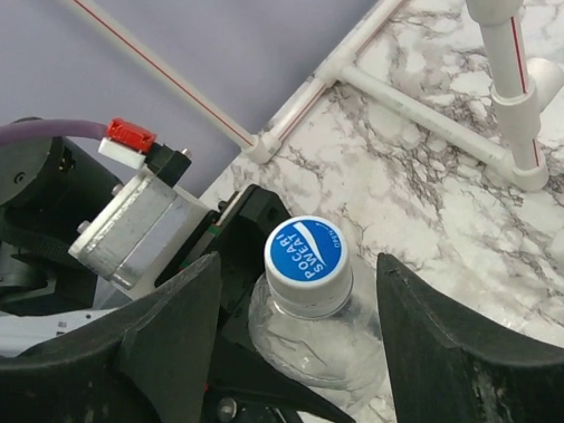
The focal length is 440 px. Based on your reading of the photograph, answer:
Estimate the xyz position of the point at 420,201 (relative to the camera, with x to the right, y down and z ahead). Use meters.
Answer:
(0.174, -0.013, 0.540)

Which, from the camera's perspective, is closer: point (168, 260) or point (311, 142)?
point (168, 260)

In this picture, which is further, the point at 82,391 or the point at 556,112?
the point at 556,112

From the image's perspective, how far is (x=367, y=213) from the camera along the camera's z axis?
22.75 inches

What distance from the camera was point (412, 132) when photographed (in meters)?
0.590

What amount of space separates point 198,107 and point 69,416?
0.580 m

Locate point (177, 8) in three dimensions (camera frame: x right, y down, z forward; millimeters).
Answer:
(-149, -290, 629)

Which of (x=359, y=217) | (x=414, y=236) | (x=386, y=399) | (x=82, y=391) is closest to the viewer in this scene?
(x=82, y=391)

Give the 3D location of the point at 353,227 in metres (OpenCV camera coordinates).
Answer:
(0.096, 0.021, 0.582)

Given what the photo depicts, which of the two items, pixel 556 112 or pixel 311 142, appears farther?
pixel 311 142

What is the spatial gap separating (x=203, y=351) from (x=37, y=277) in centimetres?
20.9

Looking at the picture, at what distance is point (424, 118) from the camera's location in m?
0.559

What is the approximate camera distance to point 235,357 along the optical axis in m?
0.224

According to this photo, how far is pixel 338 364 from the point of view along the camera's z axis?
18.9 centimetres

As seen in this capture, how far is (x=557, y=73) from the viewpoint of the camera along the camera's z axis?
1.123 ft

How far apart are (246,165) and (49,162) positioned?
0.540m

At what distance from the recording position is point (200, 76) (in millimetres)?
705

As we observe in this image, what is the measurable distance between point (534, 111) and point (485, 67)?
0.256 metres

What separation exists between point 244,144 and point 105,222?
0.526m

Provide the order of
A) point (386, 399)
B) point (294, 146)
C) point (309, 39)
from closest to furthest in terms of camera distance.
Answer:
point (386, 399) → point (294, 146) → point (309, 39)

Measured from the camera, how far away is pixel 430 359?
0.249 feet

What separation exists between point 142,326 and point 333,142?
0.600 metres

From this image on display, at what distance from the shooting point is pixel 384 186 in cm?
57.9
